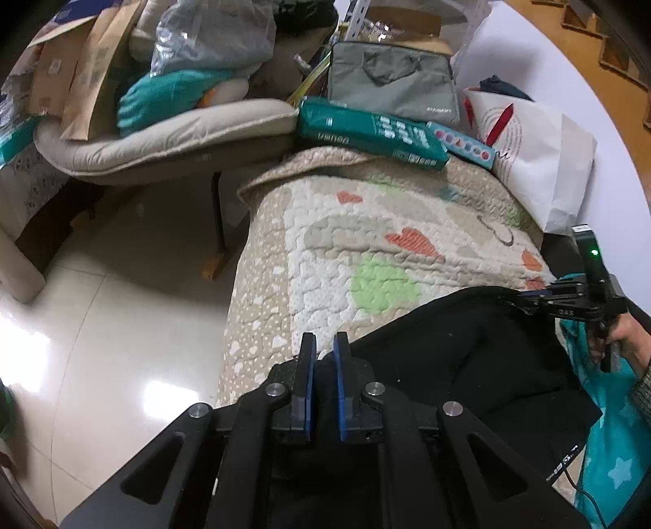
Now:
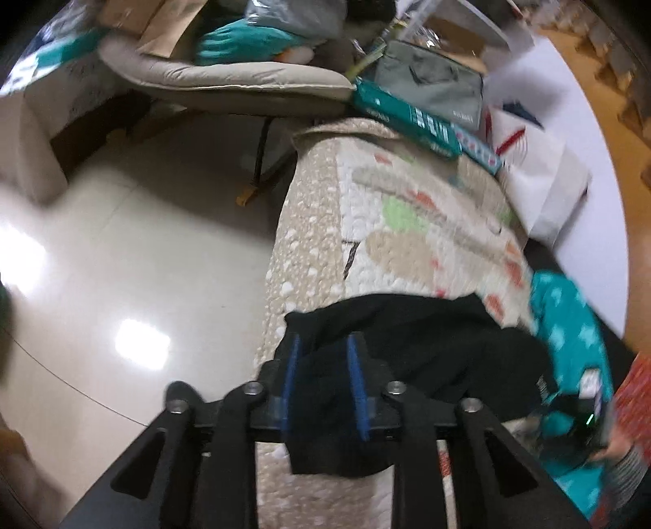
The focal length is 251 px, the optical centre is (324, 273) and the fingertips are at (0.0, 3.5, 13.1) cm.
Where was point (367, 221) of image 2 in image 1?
[329, 312]
